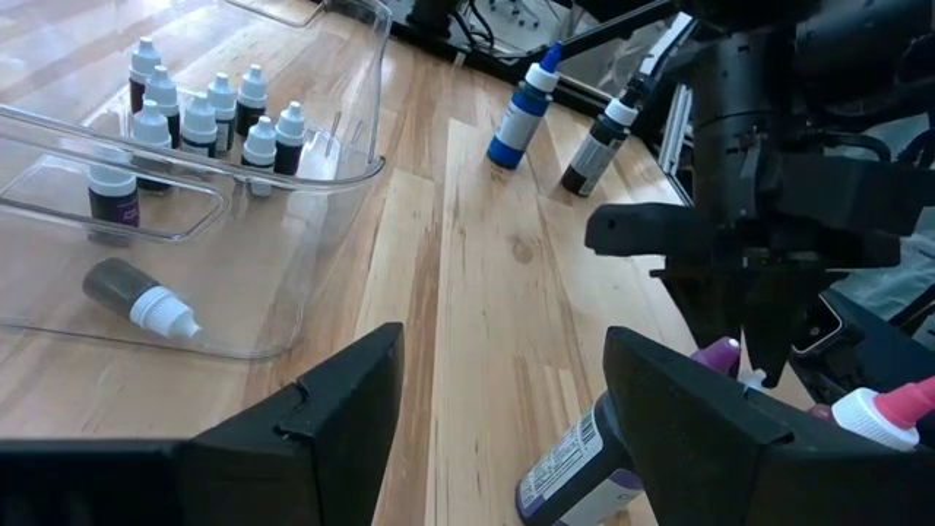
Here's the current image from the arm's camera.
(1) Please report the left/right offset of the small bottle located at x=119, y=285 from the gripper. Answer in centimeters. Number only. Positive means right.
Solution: -15.5
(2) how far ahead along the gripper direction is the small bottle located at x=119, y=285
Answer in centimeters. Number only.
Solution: 8.0
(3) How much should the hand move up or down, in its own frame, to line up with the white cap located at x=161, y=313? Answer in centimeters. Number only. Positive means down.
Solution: 2.7
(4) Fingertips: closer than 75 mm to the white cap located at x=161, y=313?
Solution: No.
